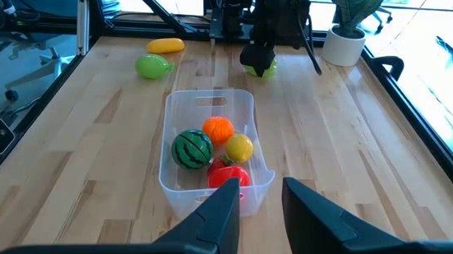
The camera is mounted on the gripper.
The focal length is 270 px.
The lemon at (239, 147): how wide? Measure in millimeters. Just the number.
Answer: 41
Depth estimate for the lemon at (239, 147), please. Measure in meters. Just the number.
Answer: 0.405
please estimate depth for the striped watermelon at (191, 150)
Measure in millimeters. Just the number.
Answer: 387
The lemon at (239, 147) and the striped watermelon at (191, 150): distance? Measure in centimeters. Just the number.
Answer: 7.1
